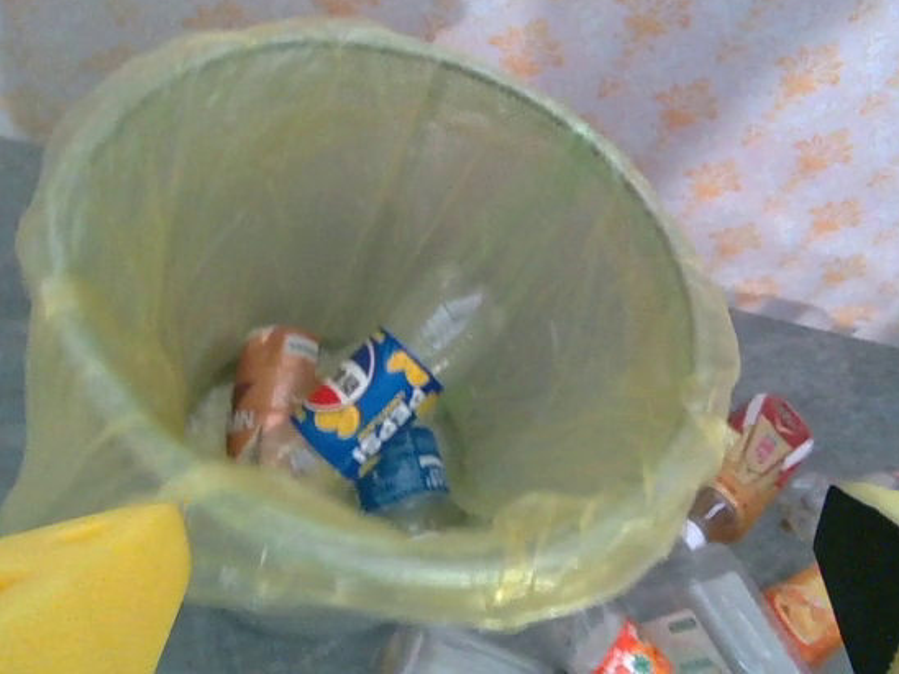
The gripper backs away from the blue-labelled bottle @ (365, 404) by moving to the right.
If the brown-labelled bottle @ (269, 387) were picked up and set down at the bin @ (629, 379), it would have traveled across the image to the right.
